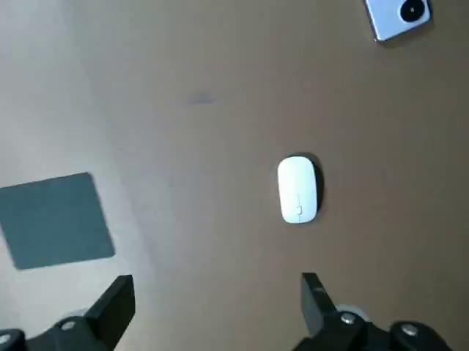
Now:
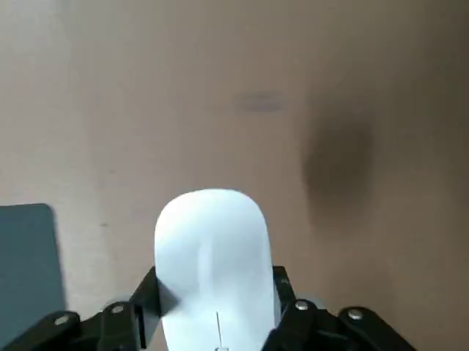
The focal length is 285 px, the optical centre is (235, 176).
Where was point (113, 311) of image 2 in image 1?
on the gripper
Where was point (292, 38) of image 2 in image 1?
[220, 54]
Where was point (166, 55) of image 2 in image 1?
[147, 73]
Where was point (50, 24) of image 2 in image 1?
[78, 63]
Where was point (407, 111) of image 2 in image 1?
[295, 90]
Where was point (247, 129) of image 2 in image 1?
[201, 113]
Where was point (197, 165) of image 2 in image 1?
[175, 137]
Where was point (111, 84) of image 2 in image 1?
[118, 95]
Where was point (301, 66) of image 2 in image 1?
[228, 71]
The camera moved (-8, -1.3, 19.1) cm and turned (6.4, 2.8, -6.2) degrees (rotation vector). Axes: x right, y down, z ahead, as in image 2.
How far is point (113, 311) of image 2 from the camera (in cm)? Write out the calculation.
In image 1: it moves with the camera, so can't triangulate
Depth by eye ≈ 10.3 cm
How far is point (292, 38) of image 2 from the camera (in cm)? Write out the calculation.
In image 1: (220, 54)
Lens distortion: small
With the camera's turn undone = (220, 54) rotated by (-6.4, -2.8, 6.2) degrees = (218, 88)
Parallax in x = 218 − 292 = -74 px
Pixels from centre = 218 − 235 = -17 px
Depth = (focal length × move right − pixels from centre × move ahead) / parallax = (285 × (-8) − (-17) × 19.1) / (-74) = (-2280 − (-324.7)) / (-74) = -1955.3 / (-74) = 26.4 cm
